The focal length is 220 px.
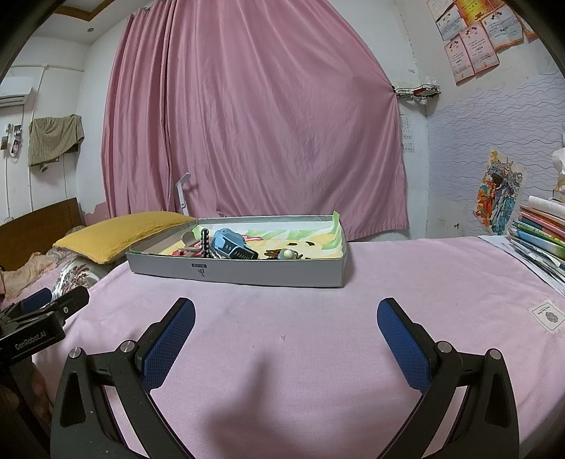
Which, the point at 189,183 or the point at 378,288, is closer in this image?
the point at 378,288

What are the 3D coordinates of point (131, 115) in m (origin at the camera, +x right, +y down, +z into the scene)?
(-1.257, -1.015, 1.243)

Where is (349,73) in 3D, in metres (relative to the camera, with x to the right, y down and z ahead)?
(0.408, -1.030, 1.028)

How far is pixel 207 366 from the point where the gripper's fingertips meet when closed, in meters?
0.092

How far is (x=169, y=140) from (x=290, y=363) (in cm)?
164.8

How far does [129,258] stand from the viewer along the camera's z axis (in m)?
0.294

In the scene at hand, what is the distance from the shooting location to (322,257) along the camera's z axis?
1.045ft

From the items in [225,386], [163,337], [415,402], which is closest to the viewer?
[163,337]

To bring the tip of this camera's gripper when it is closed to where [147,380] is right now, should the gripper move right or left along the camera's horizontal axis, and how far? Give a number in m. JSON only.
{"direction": "left", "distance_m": 0.051}

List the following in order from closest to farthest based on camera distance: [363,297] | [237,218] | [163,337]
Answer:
[163,337]
[363,297]
[237,218]

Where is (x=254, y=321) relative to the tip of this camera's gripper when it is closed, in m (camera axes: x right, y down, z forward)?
(-0.030, 0.044, 0.069)

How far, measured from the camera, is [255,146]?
130.9cm

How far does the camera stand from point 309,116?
1.183 metres

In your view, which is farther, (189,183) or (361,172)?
(189,183)

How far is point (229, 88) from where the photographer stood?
1.183 metres

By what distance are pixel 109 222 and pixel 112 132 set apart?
1383 millimetres

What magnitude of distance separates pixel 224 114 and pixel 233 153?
0.947ft

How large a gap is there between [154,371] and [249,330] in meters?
0.131

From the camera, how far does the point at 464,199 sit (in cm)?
85.2

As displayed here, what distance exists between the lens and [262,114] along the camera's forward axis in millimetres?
1224

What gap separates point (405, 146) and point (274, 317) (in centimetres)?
143.2

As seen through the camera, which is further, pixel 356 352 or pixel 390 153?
pixel 390 153

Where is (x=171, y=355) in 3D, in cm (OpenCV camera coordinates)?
(-5.0, 5.1, 7.6)

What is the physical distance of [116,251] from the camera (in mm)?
483

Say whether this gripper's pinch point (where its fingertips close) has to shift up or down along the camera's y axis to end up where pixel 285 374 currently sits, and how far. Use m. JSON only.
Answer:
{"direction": "down", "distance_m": 0.064}

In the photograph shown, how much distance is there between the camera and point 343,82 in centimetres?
105.8

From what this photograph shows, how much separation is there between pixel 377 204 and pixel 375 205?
0.051ft
